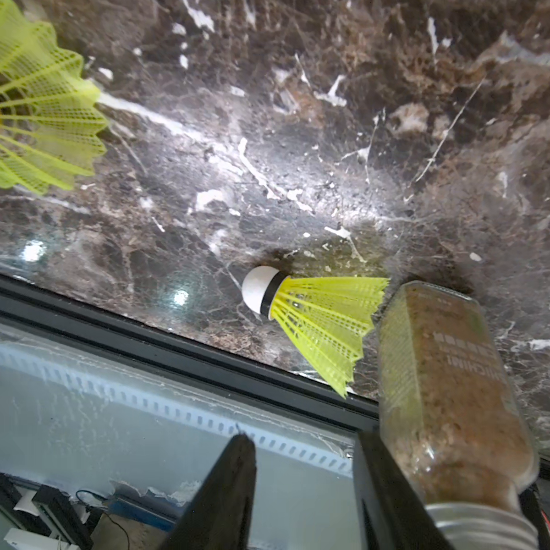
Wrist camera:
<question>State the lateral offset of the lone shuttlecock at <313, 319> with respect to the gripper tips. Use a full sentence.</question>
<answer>Seen from the wrist camera, the lone shuttlecock at <313, 319> is offset from the fingertips by 3 mm to the right.</answer>
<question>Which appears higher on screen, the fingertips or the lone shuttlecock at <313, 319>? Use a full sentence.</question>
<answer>The lone shuttlecock at <313, 319> is higher in the picture.</answer>
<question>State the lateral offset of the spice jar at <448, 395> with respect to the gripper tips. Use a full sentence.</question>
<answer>Seen from the wrist camera, the spice jar at <448, 395> is offset from the fingertips by 57 mm to the right.</answer>
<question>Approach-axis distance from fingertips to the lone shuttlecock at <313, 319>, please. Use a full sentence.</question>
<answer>Along where the gripper points, the separation between its tips and the lone shuttlecock at <313, 319> is 70 mm.</answer>
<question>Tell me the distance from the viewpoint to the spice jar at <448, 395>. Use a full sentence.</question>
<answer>Measured from the camera, the spice jar at <448, 395> is 125 mm away.</answer>
